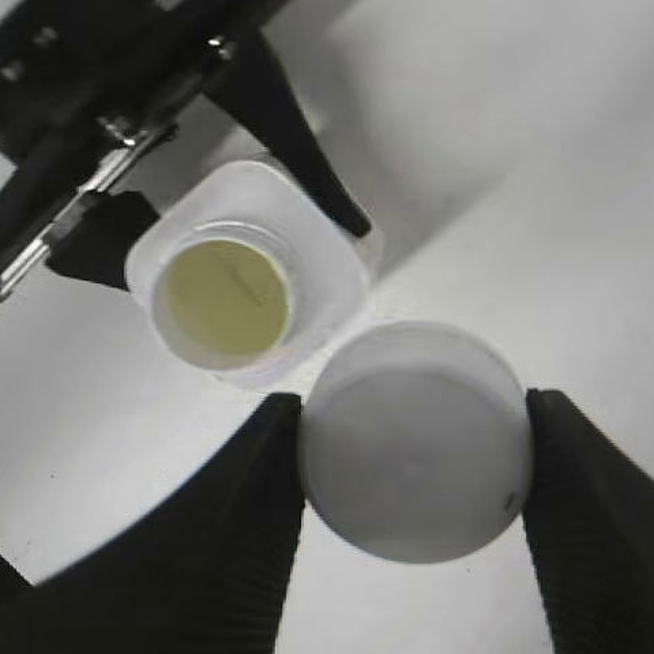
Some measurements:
> Suppose a leash fixed at the camera lets a toy go as far as the white cap seen at (417, 439) at most. Could the toy get to the open bottle seen at (236, 292)?
(a) no (b) yes
(a)
> To tow the white cap seen at (417, 439) over to the open bottle seen at (236, 292), which way should the robot drag it, left or right?
(a) right (b) left
(b)
> If a depth map placed the white cap seen at (417, 439) at the distance where the open bottle seen at (236, 292) really is, would the mapped distance for the white cap seen at (417, 439) be too low or too high?
(a) too high (b) too low
(a)
> Moving the open bottle seen at (236, 292) only sideways to close the gap with the white cap seen at (417, 439), does it go left or right?
(a) left (b) right
(b)
